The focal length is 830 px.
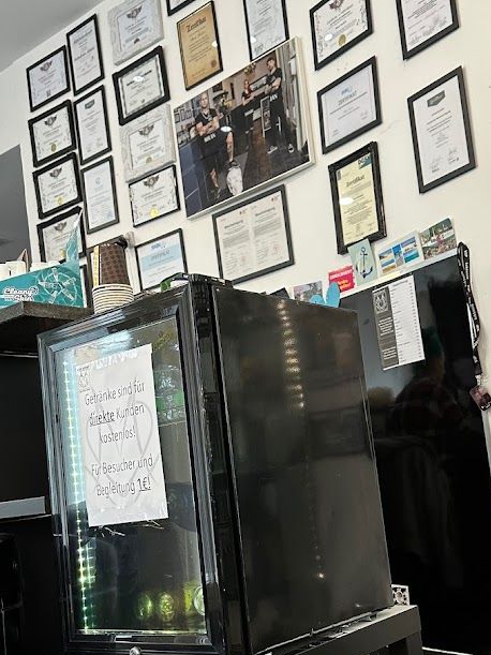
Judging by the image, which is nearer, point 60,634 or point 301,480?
point 301,480

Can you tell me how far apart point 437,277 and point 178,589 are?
70.3 inches

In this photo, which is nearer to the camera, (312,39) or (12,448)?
(12,448)

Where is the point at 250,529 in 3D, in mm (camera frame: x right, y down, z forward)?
(8, 349, 1414)

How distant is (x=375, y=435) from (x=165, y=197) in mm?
1642

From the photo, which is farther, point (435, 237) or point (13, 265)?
point (435, 237)

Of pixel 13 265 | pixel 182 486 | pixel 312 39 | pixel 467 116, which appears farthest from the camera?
pixel 312 39

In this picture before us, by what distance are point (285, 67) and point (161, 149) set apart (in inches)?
33.2

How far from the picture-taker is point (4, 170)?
5426 millimetres

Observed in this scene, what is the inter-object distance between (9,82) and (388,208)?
301cm

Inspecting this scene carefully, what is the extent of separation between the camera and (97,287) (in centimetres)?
186

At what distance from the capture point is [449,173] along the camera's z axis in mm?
2890

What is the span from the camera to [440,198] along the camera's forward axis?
294 centimetres

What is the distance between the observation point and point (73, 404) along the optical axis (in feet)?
5.45

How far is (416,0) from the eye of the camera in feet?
10.0

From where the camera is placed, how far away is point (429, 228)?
2966 millimetres

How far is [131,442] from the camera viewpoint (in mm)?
1531

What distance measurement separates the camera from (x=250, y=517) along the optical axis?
4.66ft

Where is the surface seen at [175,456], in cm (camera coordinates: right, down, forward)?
(-12, 23, 147)

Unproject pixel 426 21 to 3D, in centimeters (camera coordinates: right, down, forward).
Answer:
(64, -108, 301)

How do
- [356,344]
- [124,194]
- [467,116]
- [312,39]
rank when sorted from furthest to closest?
[124,194]
[312,39]
[467,116]
[356,344]

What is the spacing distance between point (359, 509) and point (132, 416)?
521 millimetres

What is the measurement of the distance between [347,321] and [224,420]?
1.68 ft
